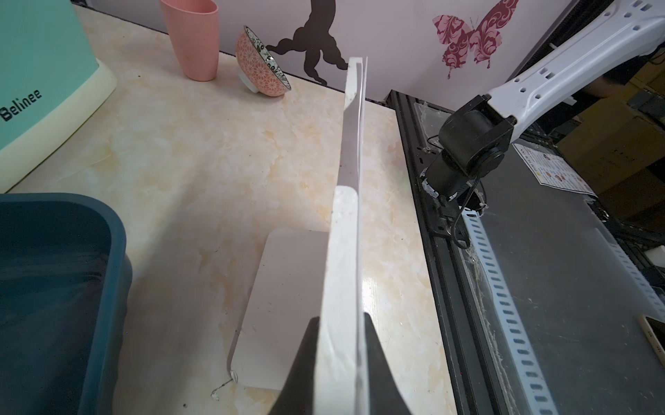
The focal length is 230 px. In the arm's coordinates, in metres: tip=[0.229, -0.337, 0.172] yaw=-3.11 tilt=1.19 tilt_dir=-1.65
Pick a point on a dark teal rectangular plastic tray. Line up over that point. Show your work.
Dark teal rectangular plastic tray: pixel (65, 267)
Spot straight below the gripper: (334, 330)
Gap right in the picture: about -0.211 m
Gap up in the picture: about 0.071 m
Picture right, in the arm's axes = (cos(yaw), sin(yaw)) = (cos(-3.11), sin(-3.11)) = (-1.000, -0.032)
Picture up, in the arm's axes = (-sin(yaw), cos(yaw)) = (0.032, -1.000)
Move = gap right * picture right + gap up * picture up = -0.211 * (-1.000, -0.032) + 0.071 * (0.032, -1.000) = (0.213, -0.064) m
Target = tip + move = (0.229, -0.337) + (0.213, -0.064) = (0.442, -0.401) m
Length of the move = sqrt(0.213^2 + (-0.064)^2) = 0.222 m
Lined up before the move (within 0.02 m)? 0.222 >= 0.02, so no
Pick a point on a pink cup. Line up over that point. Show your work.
Pink cup: pixel (190, 16)
Spot straight below the gripper: (334, 330)
Gap right in the picture: about -0.204 m
Gap up in the picture: about 0.391 m
Picture right, in the arm's axes = (cos(yaw), sin(yaw)) = (cos(-3.11), sin(-3.11)) = (-1.000, -0.032)
Picture up, in the arm's axes = (-sin(yaw), cos(yaw)) = (0.032, -1.000)
Move = gap right * picture right + gap up * picture up = -0.204 * (-1.000, -0.032) + 0.391 * (0.032, -1.000) = (0.217, -0.384) m
Target = tip + move = (0.229, -0.337) + (0.217, -0.384) = (0.446, -0.721) m
Length of the move = sqrt(0.217^2 + (-0.384)^2) = 0.441 m
Lined up before the move (within 0.02 m)? 0.441 >= 0.02, so no
